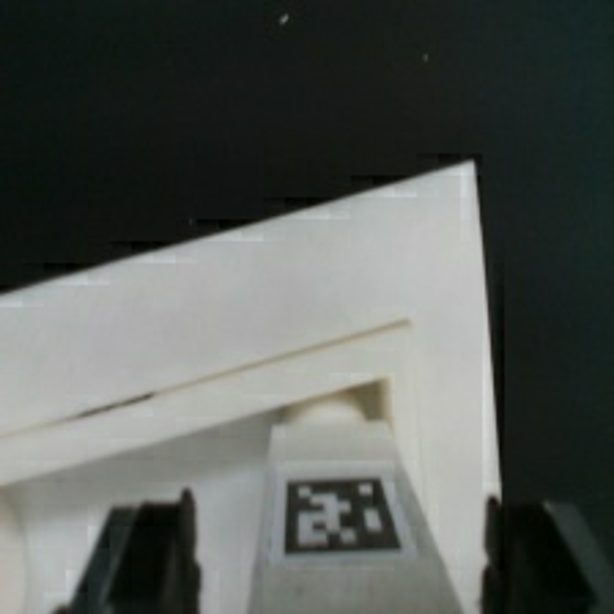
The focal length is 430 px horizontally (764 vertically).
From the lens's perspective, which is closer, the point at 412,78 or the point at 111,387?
the point at 111,387

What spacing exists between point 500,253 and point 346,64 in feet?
0.20

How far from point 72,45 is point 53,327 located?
0.05 m

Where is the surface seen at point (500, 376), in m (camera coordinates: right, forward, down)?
(0.061, 0.141, 0.014)

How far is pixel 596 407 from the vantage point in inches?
5.60

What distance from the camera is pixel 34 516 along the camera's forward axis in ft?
0.45

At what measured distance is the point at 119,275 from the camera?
107 mm

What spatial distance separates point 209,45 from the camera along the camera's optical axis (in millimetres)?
133

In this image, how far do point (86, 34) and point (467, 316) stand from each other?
0.12 meters

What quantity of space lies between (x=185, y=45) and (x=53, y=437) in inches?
2.86

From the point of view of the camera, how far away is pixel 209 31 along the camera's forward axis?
0.437ft

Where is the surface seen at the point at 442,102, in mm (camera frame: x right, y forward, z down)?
(41, 136, -35)

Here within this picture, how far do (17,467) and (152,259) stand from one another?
0.150 feet

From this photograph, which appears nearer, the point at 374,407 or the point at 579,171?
the point at 374,407

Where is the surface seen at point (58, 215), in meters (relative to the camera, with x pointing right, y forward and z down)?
(-0.078, 0.134, -0.015)

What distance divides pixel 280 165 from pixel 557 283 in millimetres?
91

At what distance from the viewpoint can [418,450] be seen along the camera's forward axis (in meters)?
0.11

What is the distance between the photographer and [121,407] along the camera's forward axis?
0.11 m

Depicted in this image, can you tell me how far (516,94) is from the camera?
5.37 inches

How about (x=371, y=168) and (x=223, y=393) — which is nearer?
(x=223, y=393)

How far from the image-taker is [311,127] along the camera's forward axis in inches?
5.33
